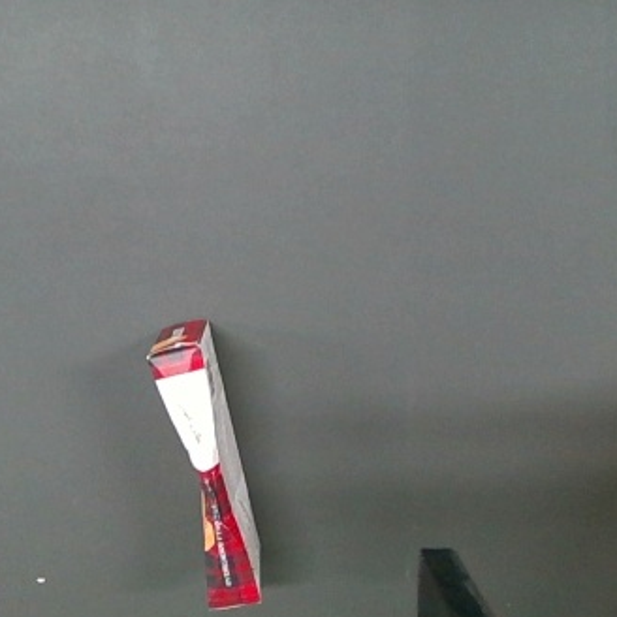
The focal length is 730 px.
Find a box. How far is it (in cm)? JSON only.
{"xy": [183, 360], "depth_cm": 53.0}
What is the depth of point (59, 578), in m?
0.68
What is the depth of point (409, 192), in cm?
60.3
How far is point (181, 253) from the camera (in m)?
0.62
